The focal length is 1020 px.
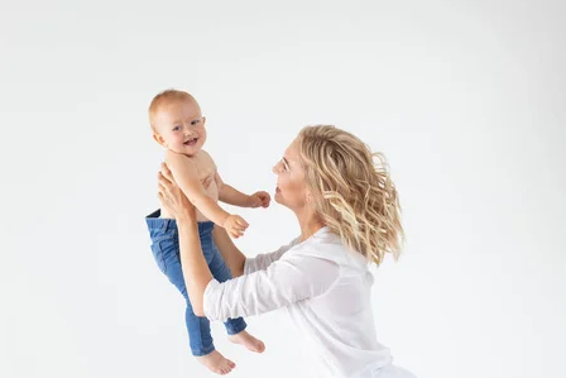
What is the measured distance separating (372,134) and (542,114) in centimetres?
63

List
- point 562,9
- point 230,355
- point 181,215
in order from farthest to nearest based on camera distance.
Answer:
point 230,355, point 562,9, point 181,215

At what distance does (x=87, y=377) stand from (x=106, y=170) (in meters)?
0.86

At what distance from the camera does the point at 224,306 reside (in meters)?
2.42

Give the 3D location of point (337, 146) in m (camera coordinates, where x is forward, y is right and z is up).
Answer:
(2.50, 0.13, 0.10)

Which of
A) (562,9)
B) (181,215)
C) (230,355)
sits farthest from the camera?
(230,355)

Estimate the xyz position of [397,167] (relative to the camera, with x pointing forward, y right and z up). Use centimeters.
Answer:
(381, 43, 8)

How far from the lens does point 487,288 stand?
376 cm

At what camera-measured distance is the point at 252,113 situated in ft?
12.8

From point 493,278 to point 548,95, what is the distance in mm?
697

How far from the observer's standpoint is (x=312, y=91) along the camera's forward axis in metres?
3.86

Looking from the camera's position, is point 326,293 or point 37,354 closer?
point 326,293

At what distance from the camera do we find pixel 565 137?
3502 mm

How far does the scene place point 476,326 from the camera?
3.79 m

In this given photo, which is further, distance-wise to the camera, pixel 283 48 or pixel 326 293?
pixel 283 48

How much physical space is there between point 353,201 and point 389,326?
154 centimetres

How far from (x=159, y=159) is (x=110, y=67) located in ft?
1.32

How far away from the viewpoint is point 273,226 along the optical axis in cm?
400

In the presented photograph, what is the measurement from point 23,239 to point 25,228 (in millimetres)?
48

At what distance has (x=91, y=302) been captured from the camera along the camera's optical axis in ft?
13.4

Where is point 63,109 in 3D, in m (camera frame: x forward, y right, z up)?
(3.97, -0.86, 0.31)

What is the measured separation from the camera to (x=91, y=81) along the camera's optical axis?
394cm

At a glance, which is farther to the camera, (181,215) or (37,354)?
(37,354)
